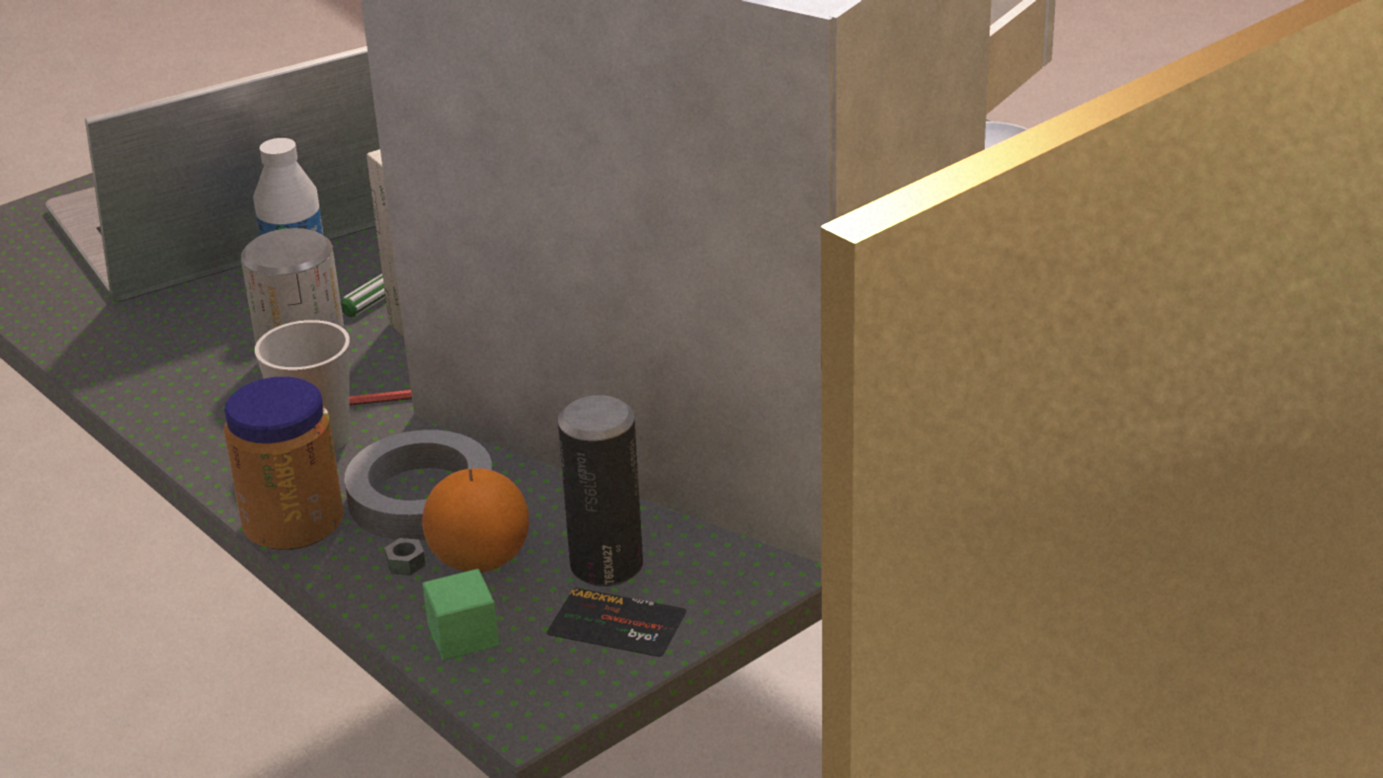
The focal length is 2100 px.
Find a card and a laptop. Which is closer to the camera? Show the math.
Card: at (616, 622), depth ≈ 146.5 cm
Laptop: at (212, 170), depth ≈ 182.4 cm
Depths: 146.5 < 182.4
Answer: card
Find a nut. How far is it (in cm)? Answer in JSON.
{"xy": [405, 557], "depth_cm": 151.6}
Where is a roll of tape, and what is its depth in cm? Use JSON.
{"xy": [397, 461], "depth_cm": 162.2}
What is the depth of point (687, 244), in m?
1.438
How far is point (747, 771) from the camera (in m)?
2.443
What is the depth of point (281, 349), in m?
1.654
